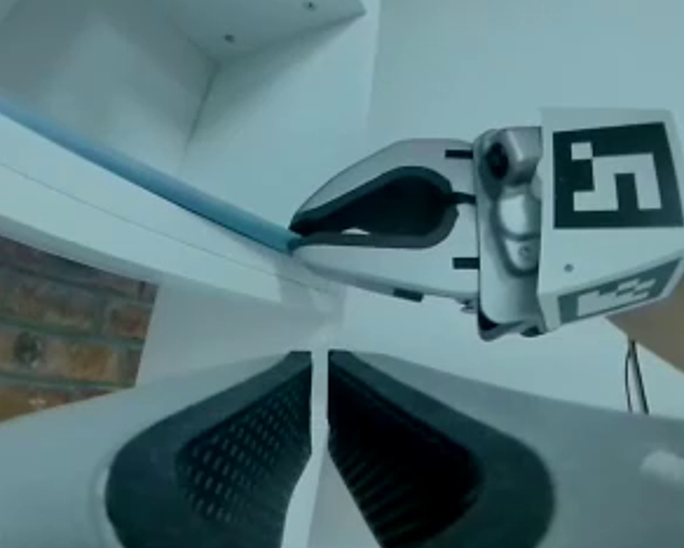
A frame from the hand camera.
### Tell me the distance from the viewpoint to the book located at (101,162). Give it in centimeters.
11.9 cm

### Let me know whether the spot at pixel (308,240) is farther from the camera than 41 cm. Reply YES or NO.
NO

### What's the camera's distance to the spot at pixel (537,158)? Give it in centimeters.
14.5 cm

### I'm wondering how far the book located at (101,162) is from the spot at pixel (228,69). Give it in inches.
15.2 in

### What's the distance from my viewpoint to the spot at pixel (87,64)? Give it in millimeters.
280 mm

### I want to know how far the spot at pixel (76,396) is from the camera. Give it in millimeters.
377 mm

